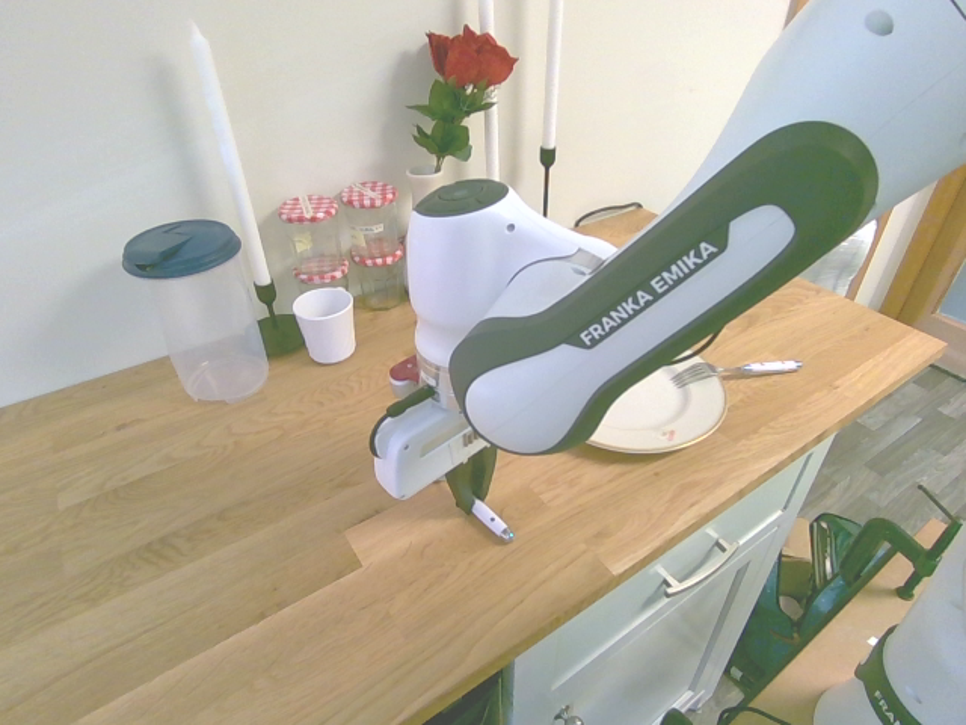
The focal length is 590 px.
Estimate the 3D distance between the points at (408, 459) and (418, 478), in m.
0.03
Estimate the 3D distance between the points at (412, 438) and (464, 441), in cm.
6.7
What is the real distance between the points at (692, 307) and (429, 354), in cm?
23.4
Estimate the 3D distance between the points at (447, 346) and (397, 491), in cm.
14.0
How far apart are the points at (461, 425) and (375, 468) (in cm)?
8.4
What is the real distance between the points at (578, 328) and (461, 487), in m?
0.33
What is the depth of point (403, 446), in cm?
48.6
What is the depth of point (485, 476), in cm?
60.9
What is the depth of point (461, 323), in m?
0.44
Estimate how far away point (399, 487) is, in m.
0.51
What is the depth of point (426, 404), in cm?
50.3
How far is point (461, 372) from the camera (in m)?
0.36
